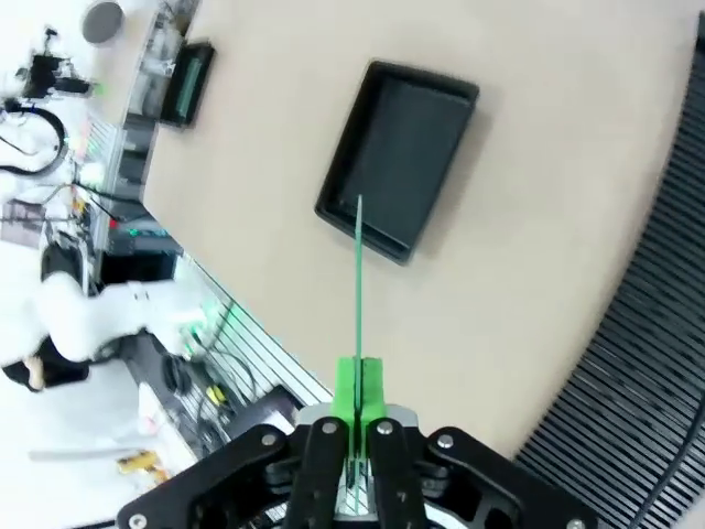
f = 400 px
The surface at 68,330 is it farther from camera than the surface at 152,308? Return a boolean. False
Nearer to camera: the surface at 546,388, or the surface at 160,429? The surface at 546,388
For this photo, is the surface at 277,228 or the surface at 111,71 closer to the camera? The surface at 277,228
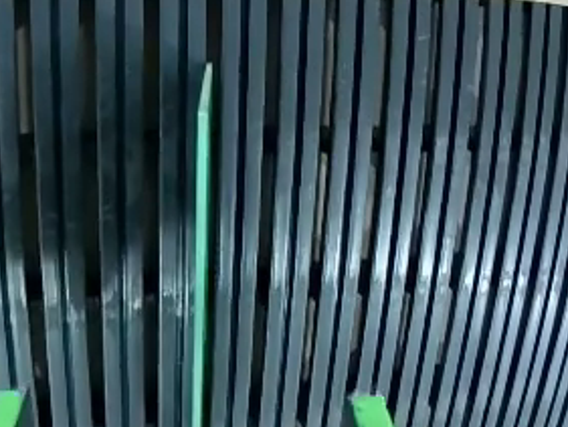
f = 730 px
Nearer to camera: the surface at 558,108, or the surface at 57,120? The surface at 57,120
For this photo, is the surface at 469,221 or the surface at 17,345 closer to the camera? The surface at 17,345
